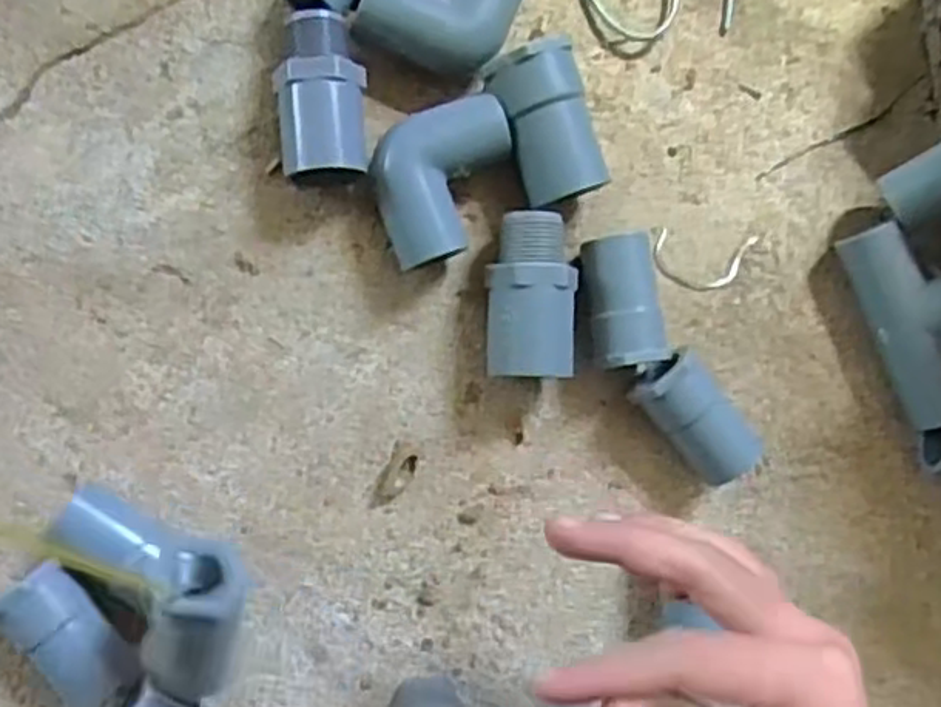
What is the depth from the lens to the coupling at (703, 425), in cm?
39.0
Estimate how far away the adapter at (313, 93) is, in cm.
37.3
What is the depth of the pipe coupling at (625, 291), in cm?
38.9
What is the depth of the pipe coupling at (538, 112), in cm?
38.6
